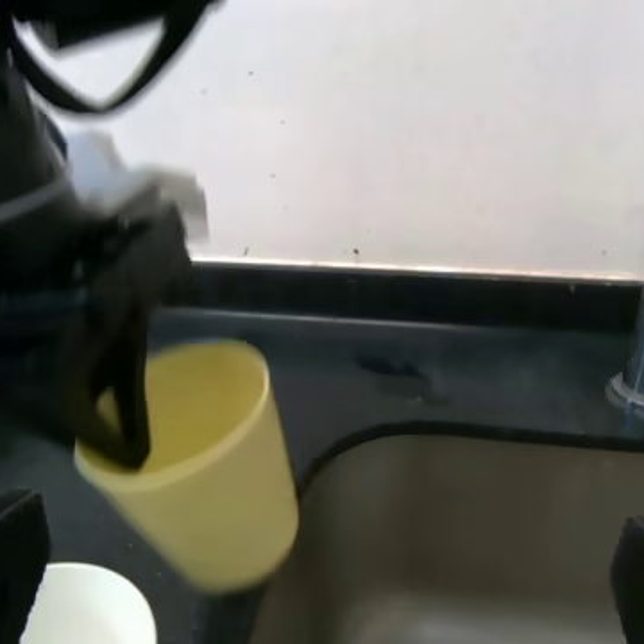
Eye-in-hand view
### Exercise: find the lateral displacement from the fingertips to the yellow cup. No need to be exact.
0.05 meters left

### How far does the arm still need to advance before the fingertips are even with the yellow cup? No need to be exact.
0.09 meters

